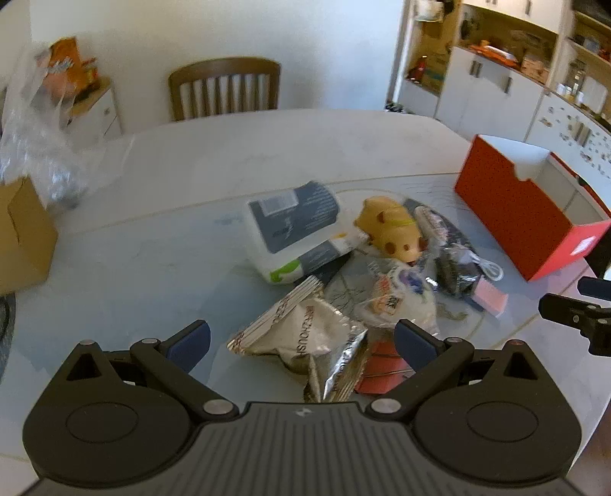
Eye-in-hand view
(1) How far back from the point at column 307, row 132 is the point at column 386, row 59 along the optical axis? Measure in cm.
Solution: Around 60.8 centimetres deeper.
(2) From the camera's point of view, is the point at column 469, row 255 or the point at column 507, row 71 farther away?
Solution: The point at column 507, row 71 lies farther out.
(3) How far does the point at column 107, row 424 lie from the point of view of this shot? Measure in cm.
Solution: About 4.4 centimetres.
(4) How far does the point at column 107, row 424 sit from the point at column 386, row 59? Measure in cm.
Solution: Best guess: 152.3 centimetres.
(5) Estimate the real-world distance between the point at column 366, row 121 and the point at column 311, row 126. Measure in cm.
Solution: My estimate is 14.1 centimetres.
